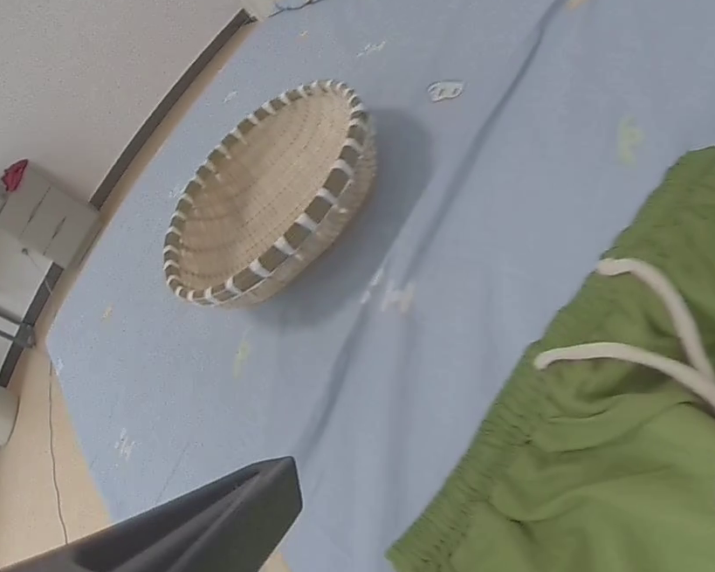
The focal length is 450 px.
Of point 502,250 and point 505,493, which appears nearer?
point 505,493

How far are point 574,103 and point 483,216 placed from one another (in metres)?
0.13

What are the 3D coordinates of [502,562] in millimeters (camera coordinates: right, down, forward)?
(69, 152, 218)

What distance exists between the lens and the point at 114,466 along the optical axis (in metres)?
0.55

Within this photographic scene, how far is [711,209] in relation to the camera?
0.19 metres

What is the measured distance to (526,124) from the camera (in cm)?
36.5

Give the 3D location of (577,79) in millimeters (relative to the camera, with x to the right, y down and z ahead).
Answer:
(193, -190, 353)

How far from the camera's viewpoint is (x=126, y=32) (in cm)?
286.8

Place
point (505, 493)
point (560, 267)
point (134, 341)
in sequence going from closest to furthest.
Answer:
point (505, 493)
point (560, 267)
point (134, 341)

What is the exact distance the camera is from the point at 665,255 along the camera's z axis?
198 mm

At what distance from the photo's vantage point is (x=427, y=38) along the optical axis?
547 mm

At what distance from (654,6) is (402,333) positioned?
1.322 ft

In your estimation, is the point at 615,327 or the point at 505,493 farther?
the point at 505,493

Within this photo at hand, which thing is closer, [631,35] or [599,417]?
[599,417]

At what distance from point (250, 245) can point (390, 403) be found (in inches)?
11.57

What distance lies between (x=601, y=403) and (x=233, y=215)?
49.8cm

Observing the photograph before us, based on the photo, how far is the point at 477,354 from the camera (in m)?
0.30

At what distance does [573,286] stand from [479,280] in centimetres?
7.3

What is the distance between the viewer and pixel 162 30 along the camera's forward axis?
9.911 ft

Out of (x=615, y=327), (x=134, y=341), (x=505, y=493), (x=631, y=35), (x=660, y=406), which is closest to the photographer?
(x=660, y=406)

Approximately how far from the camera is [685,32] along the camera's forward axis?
0.30 meters

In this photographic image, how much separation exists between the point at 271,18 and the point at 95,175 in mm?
2602

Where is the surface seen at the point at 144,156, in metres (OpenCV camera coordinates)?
(-1.529, -0.857, 3.117)
